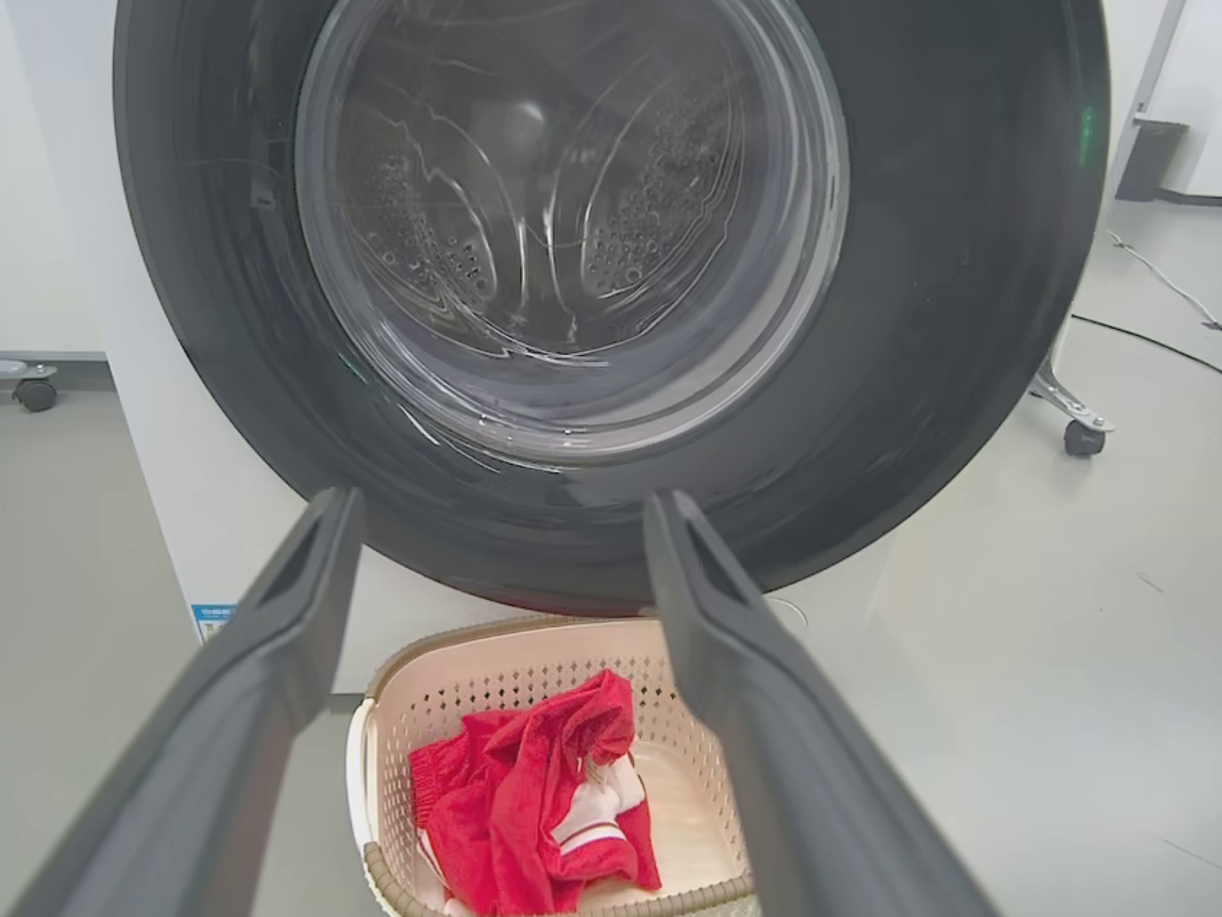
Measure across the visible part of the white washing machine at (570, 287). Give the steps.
True size ≈ 54.4 cm
Edges: (89, 287), (1073, 287)
Size in pixels = 1073 − 89 = 984 px
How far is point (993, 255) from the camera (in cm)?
32.2
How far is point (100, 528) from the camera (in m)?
0.897
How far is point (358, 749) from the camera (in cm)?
43.4
